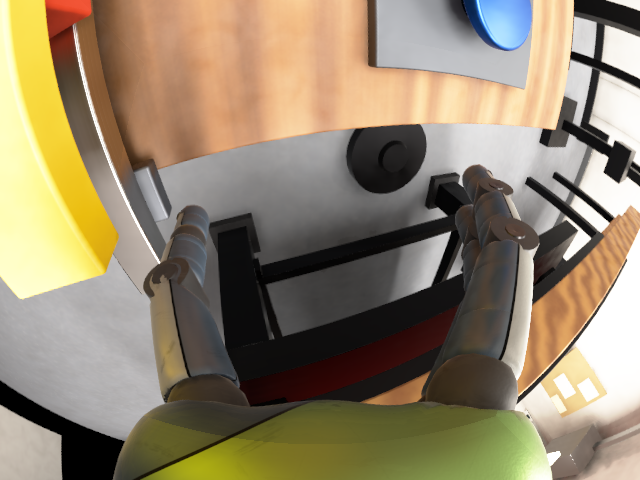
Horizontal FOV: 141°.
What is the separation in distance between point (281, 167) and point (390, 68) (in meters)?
0.811

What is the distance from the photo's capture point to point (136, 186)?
0.124 metres

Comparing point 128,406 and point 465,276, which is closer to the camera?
point 465,276

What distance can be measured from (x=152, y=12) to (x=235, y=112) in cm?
8.4

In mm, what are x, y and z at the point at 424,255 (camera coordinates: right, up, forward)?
(676, -100, 1590)

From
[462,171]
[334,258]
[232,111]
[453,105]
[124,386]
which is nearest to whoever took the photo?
[232,111]

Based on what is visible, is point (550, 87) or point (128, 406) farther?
point (128, 406)

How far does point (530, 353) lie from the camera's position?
15.7cm

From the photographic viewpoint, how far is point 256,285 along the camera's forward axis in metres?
0.759

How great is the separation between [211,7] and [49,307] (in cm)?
175.3

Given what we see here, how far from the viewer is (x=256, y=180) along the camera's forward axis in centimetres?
92.2

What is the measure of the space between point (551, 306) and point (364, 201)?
0.993 meters

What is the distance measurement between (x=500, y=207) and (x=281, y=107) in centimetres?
13.3

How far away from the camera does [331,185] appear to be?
3.416 feet

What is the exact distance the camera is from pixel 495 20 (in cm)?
9.7

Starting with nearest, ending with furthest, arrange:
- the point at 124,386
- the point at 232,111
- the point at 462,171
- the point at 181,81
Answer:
the point at 181,81 < the point at 232,111 < the point at 462,171 < the point at 124,386

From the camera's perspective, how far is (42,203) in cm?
4.0

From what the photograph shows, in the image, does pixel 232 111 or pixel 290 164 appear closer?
pixel 232 111

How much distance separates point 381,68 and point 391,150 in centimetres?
84.5

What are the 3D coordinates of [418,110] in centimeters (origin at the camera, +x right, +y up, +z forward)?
(7.6, 10.0, 17.4)

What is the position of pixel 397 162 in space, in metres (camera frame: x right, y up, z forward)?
(0.307, 0.307, 0.970)

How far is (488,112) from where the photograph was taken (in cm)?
19.2

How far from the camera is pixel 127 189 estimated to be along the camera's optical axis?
0.368 ft
